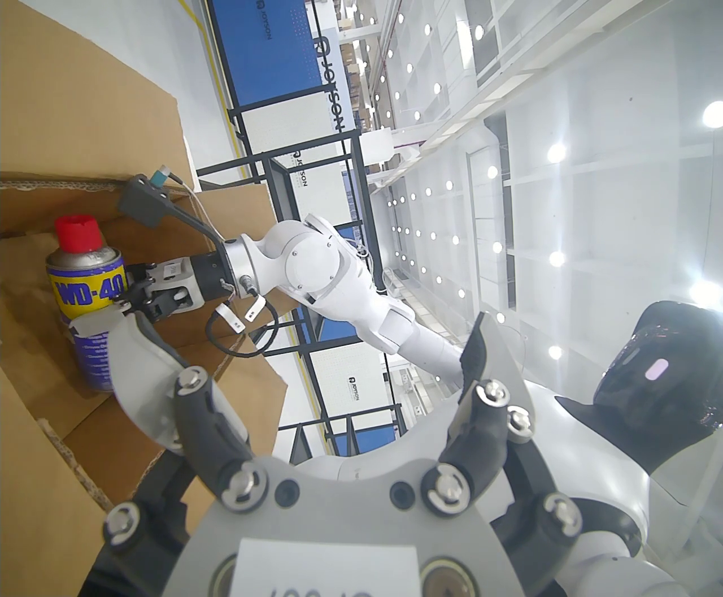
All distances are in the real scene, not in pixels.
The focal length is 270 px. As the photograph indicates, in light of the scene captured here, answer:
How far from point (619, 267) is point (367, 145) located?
5169mm

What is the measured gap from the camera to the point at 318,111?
8.920 feet

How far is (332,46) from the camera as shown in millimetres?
2697

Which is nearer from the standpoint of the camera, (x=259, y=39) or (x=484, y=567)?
(x=484, y=567)

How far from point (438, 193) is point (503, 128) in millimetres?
1989

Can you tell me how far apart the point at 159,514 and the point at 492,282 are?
272.37 inches

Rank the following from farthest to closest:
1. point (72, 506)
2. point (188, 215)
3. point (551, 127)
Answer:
point (551, 127) → point (188, 215) → point (72, 506)

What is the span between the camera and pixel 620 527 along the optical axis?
27.7 centimetres

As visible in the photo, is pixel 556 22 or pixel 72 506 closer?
pixel 72 506

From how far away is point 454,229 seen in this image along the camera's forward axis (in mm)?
6605

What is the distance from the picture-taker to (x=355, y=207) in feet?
9.91

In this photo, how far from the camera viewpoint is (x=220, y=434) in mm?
73

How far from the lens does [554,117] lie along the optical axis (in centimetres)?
416.5

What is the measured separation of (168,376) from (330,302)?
287 mm

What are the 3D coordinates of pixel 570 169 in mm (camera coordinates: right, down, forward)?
(3636, -2156, 4156)

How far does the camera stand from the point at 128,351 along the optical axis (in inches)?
3.46

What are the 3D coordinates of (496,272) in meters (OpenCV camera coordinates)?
(3.343, -0.688, 5.933)

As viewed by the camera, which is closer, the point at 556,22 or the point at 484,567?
the point at 484,567

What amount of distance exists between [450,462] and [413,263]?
792.8 cm

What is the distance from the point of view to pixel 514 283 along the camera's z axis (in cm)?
569.5

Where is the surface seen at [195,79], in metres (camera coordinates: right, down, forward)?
(-1.211, -1.800, 2.057)

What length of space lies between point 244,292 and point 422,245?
302.92 inches

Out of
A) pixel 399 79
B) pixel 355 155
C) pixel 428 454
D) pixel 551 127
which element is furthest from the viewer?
pixel 399 79
